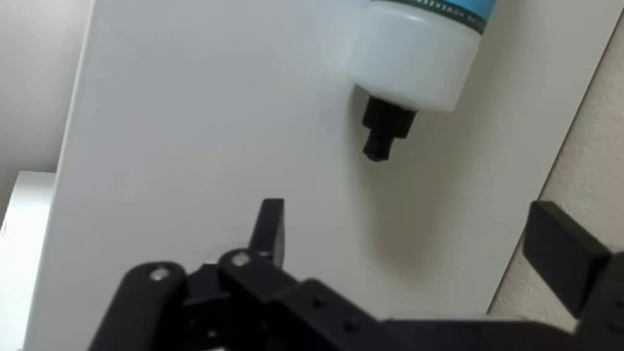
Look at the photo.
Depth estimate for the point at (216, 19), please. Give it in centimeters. 21.8 cm
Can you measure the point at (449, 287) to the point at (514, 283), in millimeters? 67 mm
